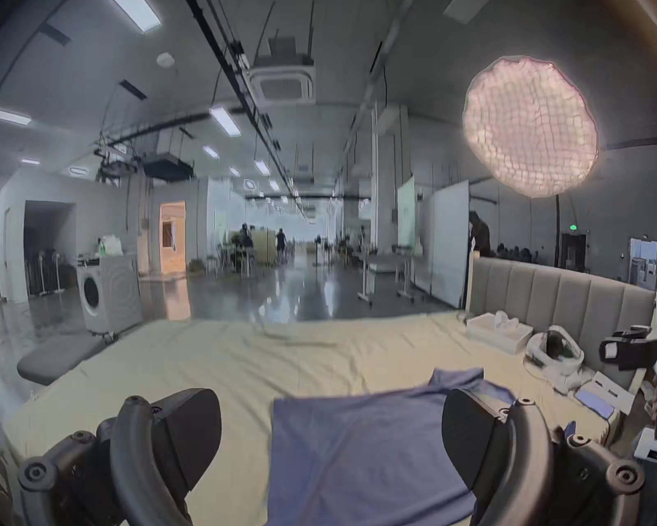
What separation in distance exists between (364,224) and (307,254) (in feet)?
7.003

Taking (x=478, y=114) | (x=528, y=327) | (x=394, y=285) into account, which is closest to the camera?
(x=528, y=327)

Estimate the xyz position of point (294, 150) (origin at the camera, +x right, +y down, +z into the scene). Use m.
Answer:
(-1.201, -3.959, 7.636)

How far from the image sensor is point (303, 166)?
25.439 ft

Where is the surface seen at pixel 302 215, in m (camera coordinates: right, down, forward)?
(-0.853, -1.558, 7.536)

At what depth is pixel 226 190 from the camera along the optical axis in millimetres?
7196

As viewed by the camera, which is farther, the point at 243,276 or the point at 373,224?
the point at 373,224

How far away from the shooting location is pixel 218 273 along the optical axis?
6.087m

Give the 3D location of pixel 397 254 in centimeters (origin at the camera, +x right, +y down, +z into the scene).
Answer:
(111.3, -13.9, 365.9)

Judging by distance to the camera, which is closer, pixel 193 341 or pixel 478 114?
pixel 193 341

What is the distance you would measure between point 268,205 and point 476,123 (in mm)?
7110

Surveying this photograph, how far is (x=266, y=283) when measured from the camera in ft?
16.499

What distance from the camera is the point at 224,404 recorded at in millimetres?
502

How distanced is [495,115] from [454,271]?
8.133ft

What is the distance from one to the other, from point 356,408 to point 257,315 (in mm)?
2621

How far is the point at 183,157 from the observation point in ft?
19.760

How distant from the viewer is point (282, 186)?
24.771 ft

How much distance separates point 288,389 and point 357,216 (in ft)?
24.081

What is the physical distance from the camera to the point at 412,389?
0.578 meters

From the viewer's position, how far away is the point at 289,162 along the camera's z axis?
25.277 feet

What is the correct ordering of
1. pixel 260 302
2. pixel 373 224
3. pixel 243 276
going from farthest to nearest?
pixel 373 224 → pixel 243 276 → pixel 260 302

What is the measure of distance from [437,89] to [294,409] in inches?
275.90

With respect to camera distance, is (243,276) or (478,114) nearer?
(478,114)
